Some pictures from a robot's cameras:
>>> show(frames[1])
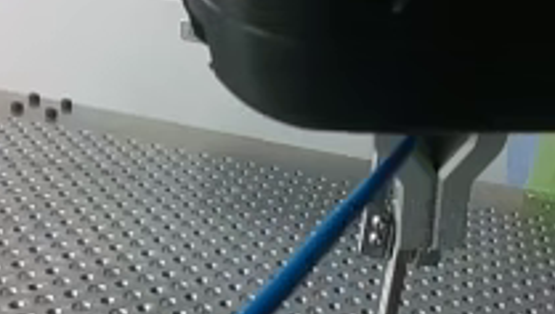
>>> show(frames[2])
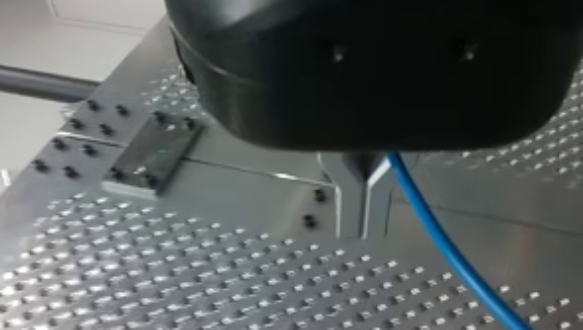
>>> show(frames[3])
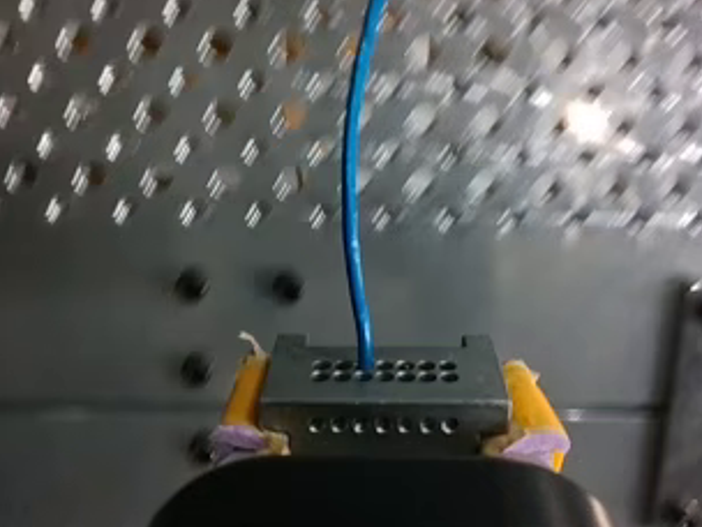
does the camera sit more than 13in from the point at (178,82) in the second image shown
yes
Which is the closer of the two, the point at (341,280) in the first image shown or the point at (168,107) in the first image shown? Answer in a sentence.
Of the two, the point at (341,280) in the first image shown and the point at (168,107) in the first image shown, the one nearest the camera is the point at (341,280) in the first image shown.
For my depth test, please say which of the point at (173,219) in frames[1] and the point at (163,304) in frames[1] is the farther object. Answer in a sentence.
Out of the point at (173,219) in frames[1] and the point at (163,304) in frames[1], the one further from the camera is the point at (173,219) in frames[1].
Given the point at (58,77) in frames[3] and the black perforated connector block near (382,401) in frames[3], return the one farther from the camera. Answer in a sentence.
Between the point at (58,77) in frames[3] and the black perforated connector block near (382,401) in frames[3], the more distant from the lens is the point at (58,77) in frames[3].
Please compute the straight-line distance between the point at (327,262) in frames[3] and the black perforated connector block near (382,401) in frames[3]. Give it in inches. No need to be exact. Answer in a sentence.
distance from the point at (327,262) in frames[3] to the black perforated connector block near (382,401) in frames[3] is roughly 4in
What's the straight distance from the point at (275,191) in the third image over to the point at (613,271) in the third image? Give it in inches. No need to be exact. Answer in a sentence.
Between the point at (275,191) in the third image and the point at (613,271) in the third image, the distance is 4in.
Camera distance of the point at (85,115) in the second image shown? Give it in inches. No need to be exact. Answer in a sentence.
The point at (85,115) in the second image shown lies at roughly 23in from the camera.
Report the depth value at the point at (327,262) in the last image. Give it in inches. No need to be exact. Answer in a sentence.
From where the picture was taken, the point at (327,262) in the last image is about 9in away.
